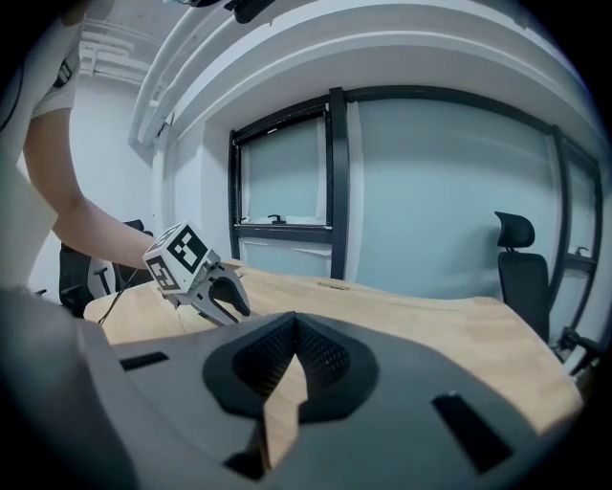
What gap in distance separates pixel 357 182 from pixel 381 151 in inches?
8.49

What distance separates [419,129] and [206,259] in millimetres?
1035

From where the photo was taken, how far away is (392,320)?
31.2cm

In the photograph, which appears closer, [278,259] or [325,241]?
[325,241]

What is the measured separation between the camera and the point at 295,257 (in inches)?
38.06

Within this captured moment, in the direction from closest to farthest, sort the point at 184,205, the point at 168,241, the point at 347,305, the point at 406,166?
the point at 168,241
the point at 347,305
the point at 406,166
the point at 184,205

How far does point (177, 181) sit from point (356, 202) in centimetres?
156.4

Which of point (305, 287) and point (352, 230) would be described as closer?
point (305, 287)

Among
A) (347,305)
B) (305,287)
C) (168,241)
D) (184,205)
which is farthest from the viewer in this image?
(184,205)

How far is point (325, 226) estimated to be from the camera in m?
0.795

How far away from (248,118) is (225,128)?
0.231 m

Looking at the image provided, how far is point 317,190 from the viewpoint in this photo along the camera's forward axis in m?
0.842

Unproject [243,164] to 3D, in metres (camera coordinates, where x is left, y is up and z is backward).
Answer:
(0.493, 0.658, -1.046)

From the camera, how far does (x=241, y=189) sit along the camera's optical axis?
108.5cm

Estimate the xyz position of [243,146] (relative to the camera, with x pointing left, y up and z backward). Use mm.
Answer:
(488, 792, -994)

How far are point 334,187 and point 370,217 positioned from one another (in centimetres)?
25.8

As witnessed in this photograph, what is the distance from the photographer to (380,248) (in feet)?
2.442

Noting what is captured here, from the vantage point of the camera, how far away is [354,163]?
715mm

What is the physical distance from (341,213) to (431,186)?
0.497 m

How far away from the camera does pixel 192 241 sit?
18.8cm

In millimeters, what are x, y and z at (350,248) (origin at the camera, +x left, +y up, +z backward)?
(-274, -23, -819)

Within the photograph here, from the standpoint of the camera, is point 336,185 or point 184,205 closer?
point 336,185

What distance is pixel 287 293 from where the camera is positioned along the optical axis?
0.474 m
